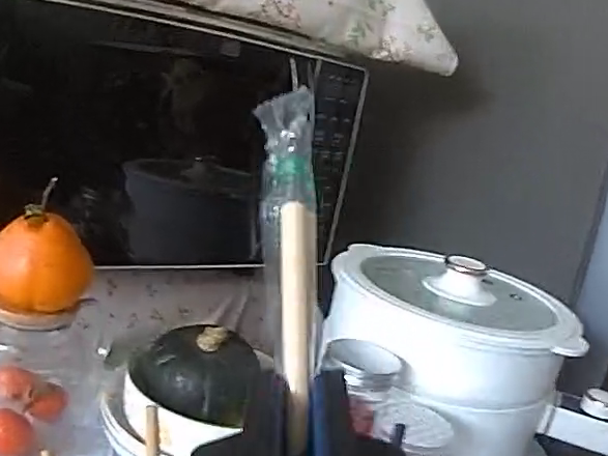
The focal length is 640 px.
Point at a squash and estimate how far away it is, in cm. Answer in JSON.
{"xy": [199, 370], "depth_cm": 48.9}
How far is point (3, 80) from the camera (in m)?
0.480
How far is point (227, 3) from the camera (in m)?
0.578
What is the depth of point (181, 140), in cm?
61.2
